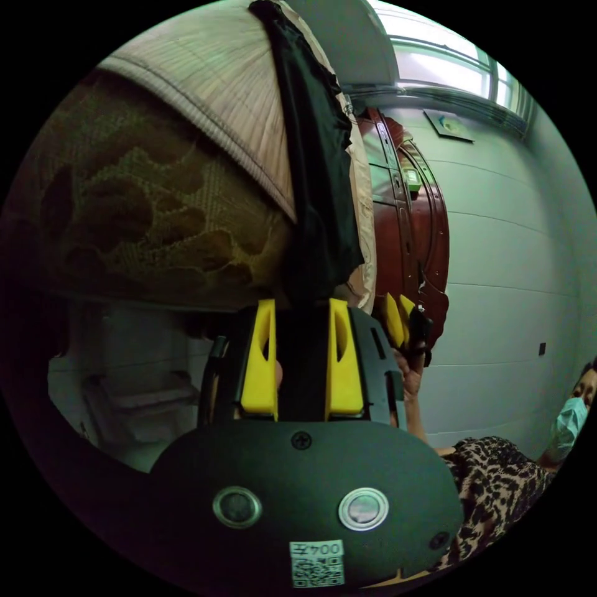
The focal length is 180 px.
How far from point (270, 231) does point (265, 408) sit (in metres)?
0.120

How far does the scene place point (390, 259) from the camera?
0.948 meters

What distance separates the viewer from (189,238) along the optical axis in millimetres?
88

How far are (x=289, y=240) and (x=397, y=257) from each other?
1.016 metres

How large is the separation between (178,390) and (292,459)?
579mm

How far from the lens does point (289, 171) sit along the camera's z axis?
0.401ft

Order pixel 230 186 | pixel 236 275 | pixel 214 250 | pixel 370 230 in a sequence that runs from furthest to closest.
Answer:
1. pixel 370 230
2. pixel 236 275
3. pixel 214 250
4. pixel 230 186

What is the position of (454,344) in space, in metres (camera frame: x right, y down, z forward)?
(1.142, 0.300, 0.995)

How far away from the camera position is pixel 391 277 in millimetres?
940

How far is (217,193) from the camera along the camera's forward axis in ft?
0.255

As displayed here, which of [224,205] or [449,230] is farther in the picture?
[449,230]

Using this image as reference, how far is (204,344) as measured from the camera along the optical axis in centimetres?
65.8

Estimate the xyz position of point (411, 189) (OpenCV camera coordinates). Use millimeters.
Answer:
(870, -908, 1045)

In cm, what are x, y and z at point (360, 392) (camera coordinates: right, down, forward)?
(2.5, 3.7, 6.6)

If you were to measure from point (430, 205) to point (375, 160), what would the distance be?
1.813 feet

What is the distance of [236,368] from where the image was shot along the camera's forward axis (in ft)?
0.240

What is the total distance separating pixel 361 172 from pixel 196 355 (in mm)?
1319

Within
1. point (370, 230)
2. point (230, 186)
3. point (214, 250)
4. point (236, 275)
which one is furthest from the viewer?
point (370, 230)

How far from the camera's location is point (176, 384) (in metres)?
0.496

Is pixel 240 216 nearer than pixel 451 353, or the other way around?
pixel 240 216

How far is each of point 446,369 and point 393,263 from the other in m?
0.901

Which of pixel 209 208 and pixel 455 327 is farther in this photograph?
pixel 455 327

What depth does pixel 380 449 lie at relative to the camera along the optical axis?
41 millimetres
